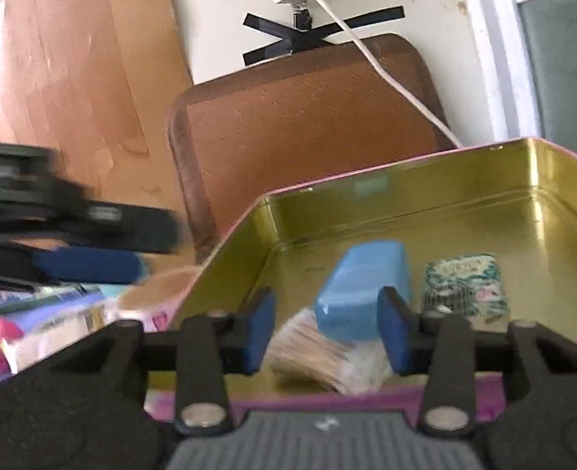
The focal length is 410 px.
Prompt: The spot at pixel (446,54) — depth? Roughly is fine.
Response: Estimated at 52 cm.

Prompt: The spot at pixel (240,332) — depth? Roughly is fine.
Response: Estimated at 10 cm.

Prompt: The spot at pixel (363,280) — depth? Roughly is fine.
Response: Estimated at 24 cm.

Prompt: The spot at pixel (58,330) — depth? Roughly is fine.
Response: Estimated at 27 cm.

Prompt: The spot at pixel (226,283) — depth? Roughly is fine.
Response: Estimated at 32 cm.

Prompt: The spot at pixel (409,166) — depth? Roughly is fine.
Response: Estimated at 40 cm.

